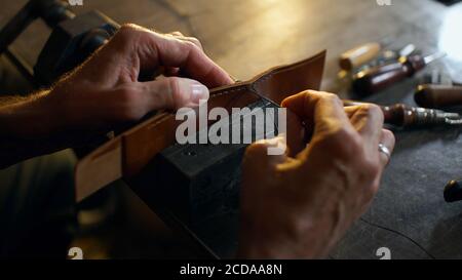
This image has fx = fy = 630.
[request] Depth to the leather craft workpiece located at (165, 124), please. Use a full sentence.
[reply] From where the picture was taken, the leather craft workpiece located at (165, 124) is about 0.460 m away.
